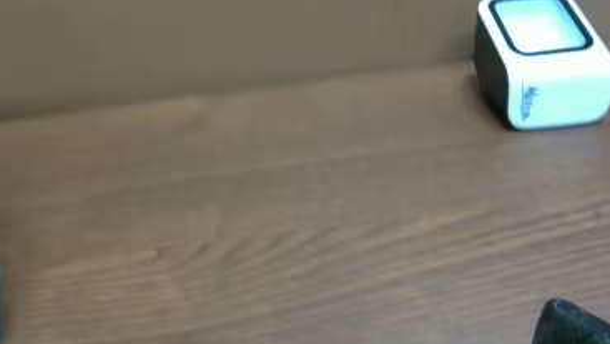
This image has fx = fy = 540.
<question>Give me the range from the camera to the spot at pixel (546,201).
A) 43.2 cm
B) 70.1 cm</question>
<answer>A</answer>
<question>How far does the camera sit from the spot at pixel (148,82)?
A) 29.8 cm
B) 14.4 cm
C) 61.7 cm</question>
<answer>C</answer>
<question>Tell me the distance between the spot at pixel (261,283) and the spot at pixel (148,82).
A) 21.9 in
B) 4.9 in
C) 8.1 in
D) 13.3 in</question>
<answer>D</answer>
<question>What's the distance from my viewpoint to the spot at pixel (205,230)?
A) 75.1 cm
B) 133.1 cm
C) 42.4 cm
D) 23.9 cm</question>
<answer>C</answer>
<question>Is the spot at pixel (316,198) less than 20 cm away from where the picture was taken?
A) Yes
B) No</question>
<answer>B</answer>
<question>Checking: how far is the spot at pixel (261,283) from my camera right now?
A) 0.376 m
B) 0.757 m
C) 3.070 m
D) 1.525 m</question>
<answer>A</answer>
